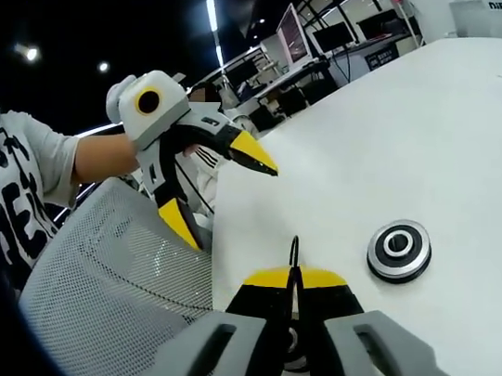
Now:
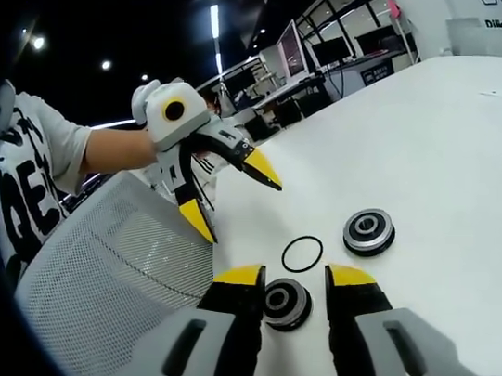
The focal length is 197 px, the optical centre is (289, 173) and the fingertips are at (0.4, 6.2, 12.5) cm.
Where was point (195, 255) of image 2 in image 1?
[193, 266]
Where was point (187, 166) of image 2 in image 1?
[170, 163]
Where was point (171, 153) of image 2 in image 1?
[151, 151]
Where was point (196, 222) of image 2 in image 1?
[176, 225]
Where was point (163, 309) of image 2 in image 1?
[164, 323]
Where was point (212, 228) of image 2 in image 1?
[195, 232]
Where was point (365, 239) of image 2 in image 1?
[396, 263]
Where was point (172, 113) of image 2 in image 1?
[146, 105]
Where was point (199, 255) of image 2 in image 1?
[197, 266]
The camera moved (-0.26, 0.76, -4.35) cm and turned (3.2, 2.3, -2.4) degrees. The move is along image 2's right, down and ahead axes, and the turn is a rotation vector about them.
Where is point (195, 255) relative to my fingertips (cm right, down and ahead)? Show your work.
Same point in image 1: (193, 266)
Lens distortion: too large to triangulate
Depth by eye: about 23.4 cm
Right of the camera: about -13.0 cm
Down from the camera: about 11.5 cm
From the fingertips = (right, down, depth) - fingertips = (-13.0, 11.5, 23.4) - (0.4, 6.2, 12.5) = (-13.4, 5.3, 10.9) cm
Would the fingertips close on that exact spot? no
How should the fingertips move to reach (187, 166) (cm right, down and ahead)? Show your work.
Same point in image 1: (170, 163)
Lens distortion: too large to triangulate
Depth by eye: about 20.8 cm
Right of the camera: about -11.8 cm
Down from the camera: about -0.8 cm
From the fingertips = (right, down, depth) - fingertips = (-11.8, -0.8, 20.8) - (0.4, 6.2, 12.5) = (-12.2, -7.0, 8.3) cm
Would the fingertips close on that exact spot? no
